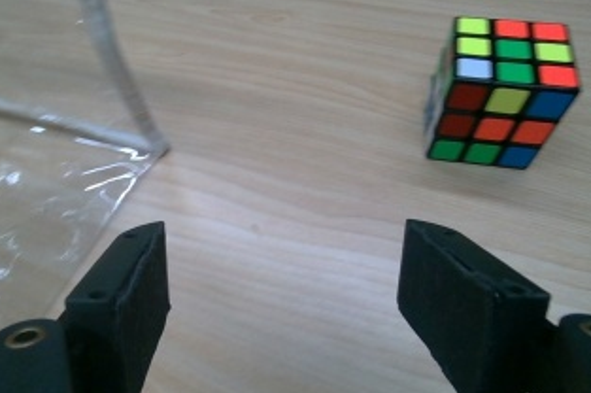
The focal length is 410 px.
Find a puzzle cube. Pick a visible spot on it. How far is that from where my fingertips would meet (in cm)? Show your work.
Where the fingertips would meet: at (281, 243), depth ≈ 11.2 cm
Puzzle cube: at (506, 80), depth ≈ 19.4 cm
Ahead = object depth − fingertip depth = 19.4 − 11.2 = 8.2 cm
Right of the fingertips ≈ 11.4 cm
Down from the fingertips ≈ -7.3 cm
Distance = √(ahead² + right² + down²) = √(8.2² + 11.4² + (-7.3)²) = 15.8 cm
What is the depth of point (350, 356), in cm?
18.7
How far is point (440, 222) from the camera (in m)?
0.221
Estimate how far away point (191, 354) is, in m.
0.194
